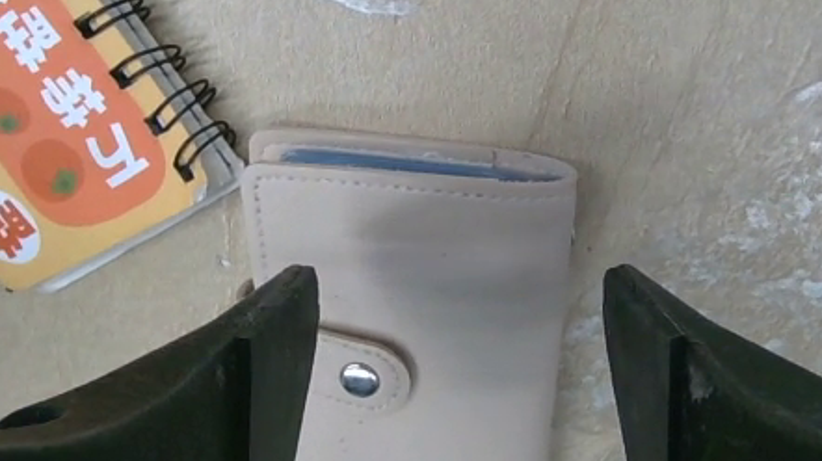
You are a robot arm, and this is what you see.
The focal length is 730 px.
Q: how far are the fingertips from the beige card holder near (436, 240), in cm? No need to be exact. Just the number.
2
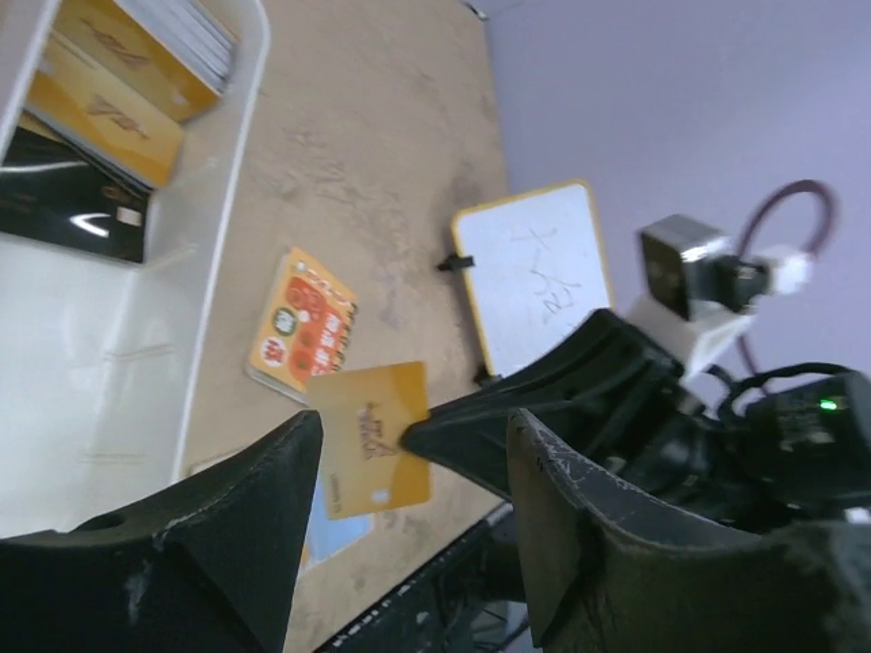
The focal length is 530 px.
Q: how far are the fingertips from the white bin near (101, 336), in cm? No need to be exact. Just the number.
23
